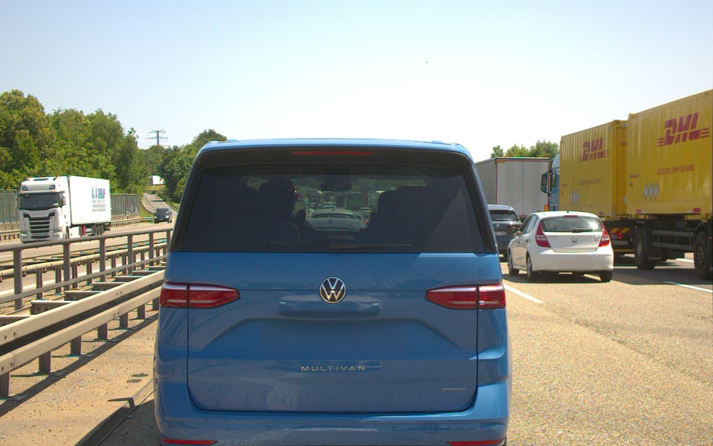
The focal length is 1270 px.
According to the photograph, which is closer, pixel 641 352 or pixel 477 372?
pixel 477 372

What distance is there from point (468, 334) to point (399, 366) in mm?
372

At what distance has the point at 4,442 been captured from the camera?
7.72 meters

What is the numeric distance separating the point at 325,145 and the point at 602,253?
20200 mm

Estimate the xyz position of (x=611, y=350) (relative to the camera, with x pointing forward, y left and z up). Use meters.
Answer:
(13.69, -2.76, -1.41)

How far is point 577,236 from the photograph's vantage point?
85.7ft

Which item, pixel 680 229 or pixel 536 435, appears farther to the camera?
pixel 680 229

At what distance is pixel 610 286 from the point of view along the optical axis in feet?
81.9

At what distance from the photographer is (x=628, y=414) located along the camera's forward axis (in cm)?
944

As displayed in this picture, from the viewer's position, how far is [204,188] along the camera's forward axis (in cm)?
637

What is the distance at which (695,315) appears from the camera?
18383mm

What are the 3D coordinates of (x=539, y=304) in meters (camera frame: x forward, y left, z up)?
(20.11, -2.92, -1.35)

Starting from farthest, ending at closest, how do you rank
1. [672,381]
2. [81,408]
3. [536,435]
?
[672,381]
[81,408]
[536,435]

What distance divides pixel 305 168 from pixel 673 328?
11144mm

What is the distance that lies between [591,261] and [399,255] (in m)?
20.3

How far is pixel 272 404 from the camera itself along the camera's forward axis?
620cm

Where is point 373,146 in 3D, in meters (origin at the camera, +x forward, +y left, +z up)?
(6.73, -0.10, 0.38)

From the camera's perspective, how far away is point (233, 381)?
6211 mm

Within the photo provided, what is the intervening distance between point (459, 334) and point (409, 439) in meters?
0.56

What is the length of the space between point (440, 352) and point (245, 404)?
3.26ft

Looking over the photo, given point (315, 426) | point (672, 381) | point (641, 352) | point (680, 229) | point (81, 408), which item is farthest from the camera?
point (680, 229)

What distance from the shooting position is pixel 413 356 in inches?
246

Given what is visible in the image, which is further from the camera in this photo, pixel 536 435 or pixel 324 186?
pixel 536 435
